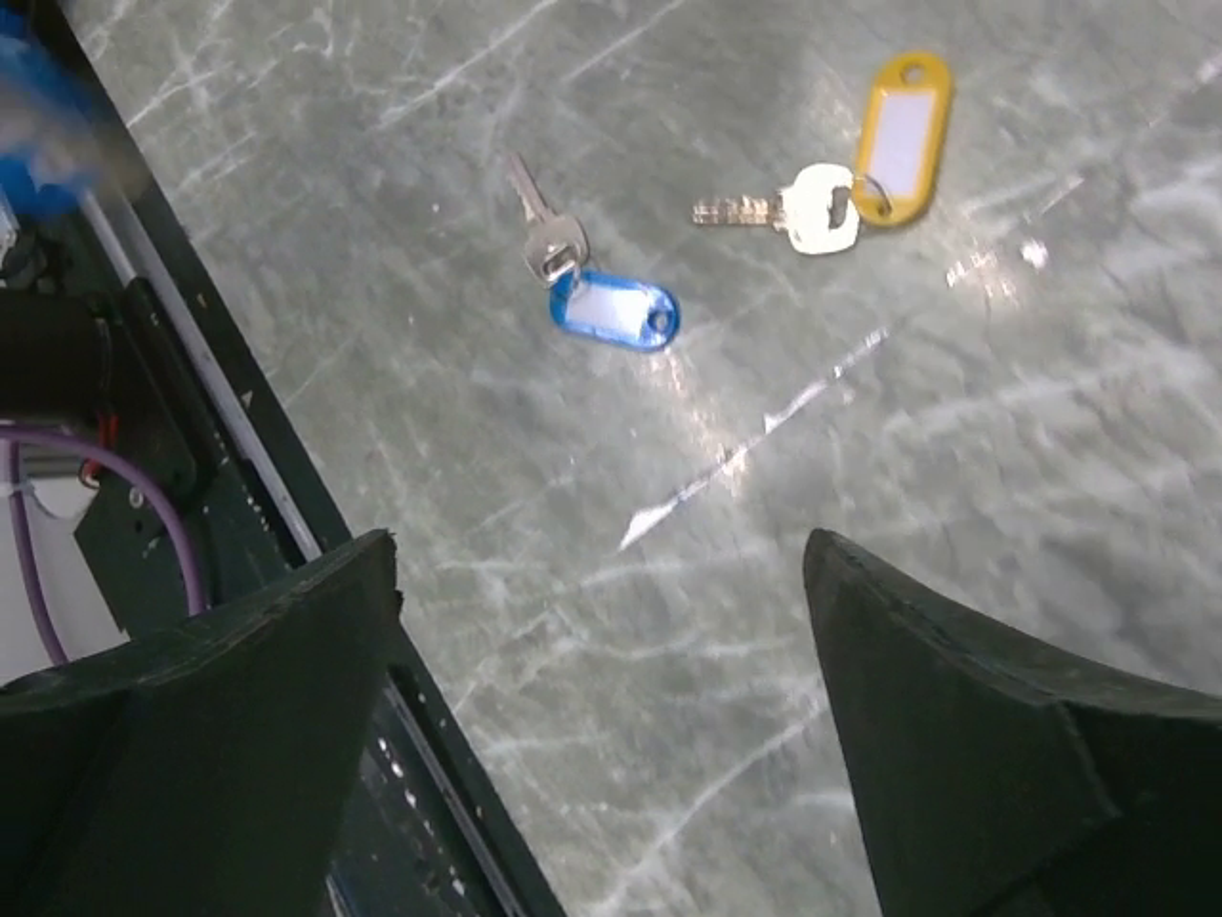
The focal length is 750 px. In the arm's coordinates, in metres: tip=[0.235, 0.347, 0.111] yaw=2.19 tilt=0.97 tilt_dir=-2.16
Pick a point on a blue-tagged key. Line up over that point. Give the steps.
Blue-tagged key: pixel (604, 306)
Spot straight below the gripper: (756, 514)
Error right in the picture: about -0.052 m
Error up in the picture: about 0.069 m
Picture right, in the arm's axes = (cos(yaw), sin(yaw)) = (cos(2.19), sin(2.19)) = (-0.580, 0.814)
Picture up, in the arm's axes = (-sin(yaw), cos(yaw)) = (-0.814, -0.580)
Move = error right * picture right + error up * picture up = -0.052 * (-0.580, 0.814) + 0.069 * (-0.814, -0.580) = (-0.026, -0.082) m
Target = tip + move = (0.235, 0.347) + (-0.026, -0.082) = (0.209, 0.265) m
Length of the move = sqrt((-0.026)^2 + (-0.082)^2) = 0.086 m
Lined up already (within 0.02 m)? 0.086 >= 0.02, so no
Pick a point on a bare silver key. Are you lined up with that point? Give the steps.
Bare silver key: pixel (558, 247)
Spot straight below the gripper: (756, 514)
Error right in the picture: about -0.071 m
Error up in the picture: about 0.092 m
Picture right, in the arm's axes = (cos(yaw), sin(yaw)) = (cos(2.19), sin(2.19)) = (-0.580, 0.814)
Picture up, in the arm's axes = (-sin(yaw), cos(yaw)) = (-0.814, -0.580)
Move = error right * picture right + error up * picture up = -0.071 * (-0.580, 0.814) + 0.092 * (-0.814, -0.580) = (-0.034, -0.111) m
Target = tip + move = (0.235, 0.347) + (-0.034, -0.111) = (0.201, 0.236) m
Length of the move = sqrt((-0.034)^2 + (-0.111)^2) = 0.116 m
Lined up (within 0.02 m)? 0.116 >= 0.02, so no
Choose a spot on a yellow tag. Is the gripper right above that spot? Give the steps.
Yellow tag: pixel (909, 94)
Spot straight below the gripper: (756, 514)
Error right in the picture: about 0.048 m
Error up in the picture: about 0.119 m
Picture right, in the arm's axes = (cos(yaw), sin(yaw)) = (cos(2.19), sin(2.19)) = (-0.580, 0.814)
Picture up, in the arm's axes = (-sin(yaw), cos(yaw)) = (-0.814, -0.580)
Move = error right * picture right + error up * picture up = 0.048 * (-0.580, 0.814) + 0.119 * (-0.814, -0.580) = (-0.125, -0.030) m
Target = tip + move = (0.235, 0.347) + (-0.125, -0.030) = (0.110, 0.317) m
Length of the move = sqrt((-0.125)^2 + (-0.030)^2) = 0.129 m
Lined up (within 0.02 m)? 0.129 >= 0.02, so no
